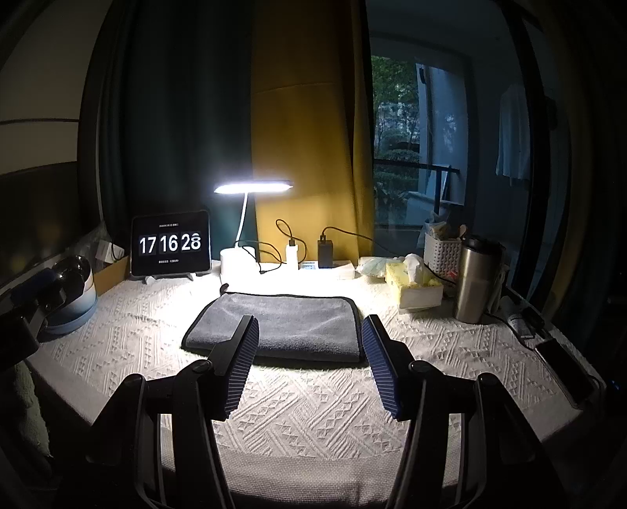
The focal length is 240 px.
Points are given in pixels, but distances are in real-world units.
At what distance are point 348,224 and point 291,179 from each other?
0.188 m

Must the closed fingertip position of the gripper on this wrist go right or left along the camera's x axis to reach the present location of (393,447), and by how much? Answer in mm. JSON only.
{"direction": "right", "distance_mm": 90}

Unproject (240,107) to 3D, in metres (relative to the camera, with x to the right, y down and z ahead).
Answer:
(-0.190, -0.402, 0.546)

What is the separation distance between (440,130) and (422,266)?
2.434 m

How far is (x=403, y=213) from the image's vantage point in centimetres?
272.2

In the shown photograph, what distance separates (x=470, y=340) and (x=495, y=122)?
6.939 feet

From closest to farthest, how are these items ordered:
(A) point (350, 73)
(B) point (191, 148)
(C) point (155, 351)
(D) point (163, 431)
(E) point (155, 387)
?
1. (E) point (155, 387)
2. (D) point (163, 431)
3. (C) point (155, 351)
4. (A) point (350, 73)
5. (B) point (191, 148)

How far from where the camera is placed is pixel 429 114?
2.114 meters

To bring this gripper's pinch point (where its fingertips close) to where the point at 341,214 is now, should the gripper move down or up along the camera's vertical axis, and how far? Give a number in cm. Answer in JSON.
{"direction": "up", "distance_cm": 14.1}

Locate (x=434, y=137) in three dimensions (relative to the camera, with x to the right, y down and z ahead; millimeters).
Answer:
(1400, -1332, 2225)

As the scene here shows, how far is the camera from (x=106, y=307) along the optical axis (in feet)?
1.363

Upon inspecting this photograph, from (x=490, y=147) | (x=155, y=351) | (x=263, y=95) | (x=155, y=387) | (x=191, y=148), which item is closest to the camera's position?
(x=155, y=387)

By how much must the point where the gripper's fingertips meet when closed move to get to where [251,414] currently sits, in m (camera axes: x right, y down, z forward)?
(-0.074, 0.161, 0.115)

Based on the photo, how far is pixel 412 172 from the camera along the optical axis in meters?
2.394

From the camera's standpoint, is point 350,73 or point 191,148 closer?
point 350,73

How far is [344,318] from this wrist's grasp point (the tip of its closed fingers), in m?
0.309

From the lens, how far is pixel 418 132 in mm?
2174

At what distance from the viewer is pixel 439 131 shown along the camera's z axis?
2110mm

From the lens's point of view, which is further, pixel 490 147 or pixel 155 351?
pixel 490 147

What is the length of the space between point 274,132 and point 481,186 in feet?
6.915

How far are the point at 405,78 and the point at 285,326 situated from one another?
2.702 m

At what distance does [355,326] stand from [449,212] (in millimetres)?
2233

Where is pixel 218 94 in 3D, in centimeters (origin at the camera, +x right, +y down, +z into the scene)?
(-24.9, -43.5, 50.9)

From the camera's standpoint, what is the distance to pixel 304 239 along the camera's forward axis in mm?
657

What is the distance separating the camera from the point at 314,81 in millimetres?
468

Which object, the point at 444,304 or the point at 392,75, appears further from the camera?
the point at 392,75

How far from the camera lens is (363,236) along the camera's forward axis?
0.649 metres
